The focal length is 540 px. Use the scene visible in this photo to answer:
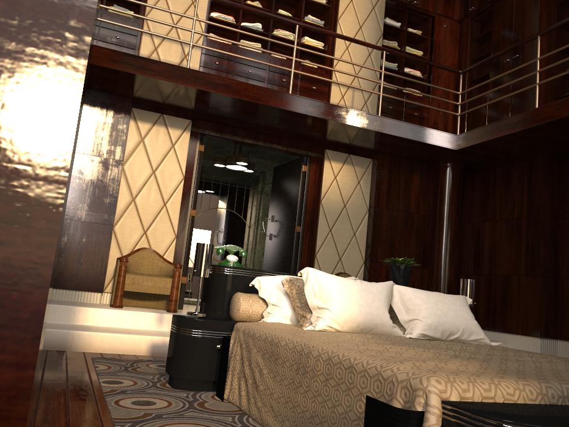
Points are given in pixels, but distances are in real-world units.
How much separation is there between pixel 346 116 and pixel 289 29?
175cm

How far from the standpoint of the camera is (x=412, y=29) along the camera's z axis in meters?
7.02

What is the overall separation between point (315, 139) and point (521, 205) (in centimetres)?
231

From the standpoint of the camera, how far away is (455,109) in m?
6.78

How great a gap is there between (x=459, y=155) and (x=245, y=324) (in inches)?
157

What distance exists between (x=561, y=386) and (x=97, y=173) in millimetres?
4308

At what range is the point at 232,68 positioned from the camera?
5.68 metres

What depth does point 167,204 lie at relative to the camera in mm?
5232

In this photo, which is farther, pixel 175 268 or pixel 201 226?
pixel 201 226

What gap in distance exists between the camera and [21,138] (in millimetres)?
601

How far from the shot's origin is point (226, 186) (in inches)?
294

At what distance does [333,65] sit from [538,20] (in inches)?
86.1

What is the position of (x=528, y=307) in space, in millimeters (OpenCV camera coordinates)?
(2471, 951, 5519)

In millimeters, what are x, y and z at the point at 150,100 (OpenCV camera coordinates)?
(-1264, -1070, 5101)

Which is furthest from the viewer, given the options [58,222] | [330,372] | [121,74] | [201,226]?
[201,226]

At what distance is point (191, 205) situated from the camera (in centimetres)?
550

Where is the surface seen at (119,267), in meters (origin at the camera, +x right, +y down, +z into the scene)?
(-1.39, 0.45, 4.55)

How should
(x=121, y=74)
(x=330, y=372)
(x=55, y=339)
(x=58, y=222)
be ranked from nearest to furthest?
1. (x=58, y=222)
2. (x=330, y=372)
3. (x=55, y=339)
4. (x=121, y=74)

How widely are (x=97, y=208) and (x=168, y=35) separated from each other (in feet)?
6.19

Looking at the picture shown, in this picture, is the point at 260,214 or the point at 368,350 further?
the point at 260,214

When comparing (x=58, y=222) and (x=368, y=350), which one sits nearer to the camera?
(x=58, y=222)

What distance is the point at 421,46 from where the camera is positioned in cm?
693

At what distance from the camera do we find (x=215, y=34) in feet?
19.6
